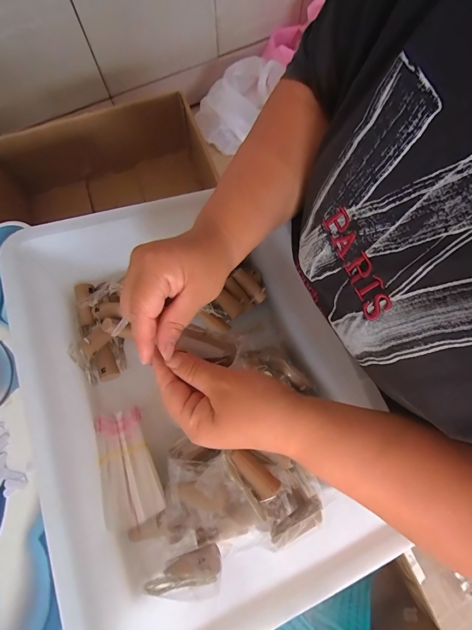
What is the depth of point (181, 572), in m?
0.26
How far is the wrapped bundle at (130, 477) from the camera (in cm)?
30.9
